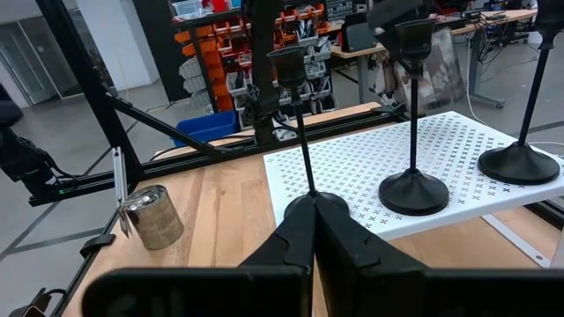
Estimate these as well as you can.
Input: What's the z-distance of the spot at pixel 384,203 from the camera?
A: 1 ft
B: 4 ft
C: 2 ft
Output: A: 1 ft
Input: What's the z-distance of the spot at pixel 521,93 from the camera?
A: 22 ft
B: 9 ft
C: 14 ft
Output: B: 9 ft
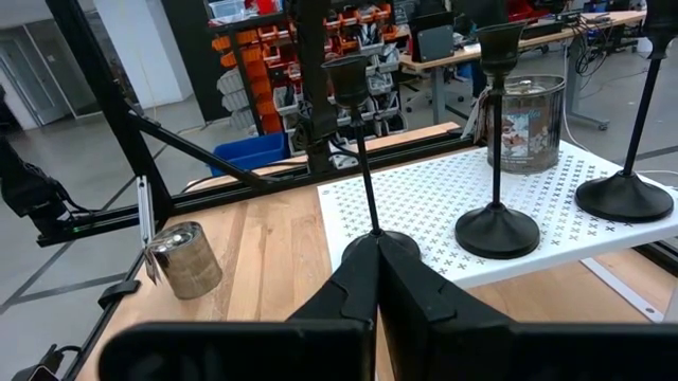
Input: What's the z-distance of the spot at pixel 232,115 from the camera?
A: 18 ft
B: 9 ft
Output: B: 9 ft
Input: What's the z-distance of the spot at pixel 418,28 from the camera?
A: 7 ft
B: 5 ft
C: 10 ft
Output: A: 7 ft
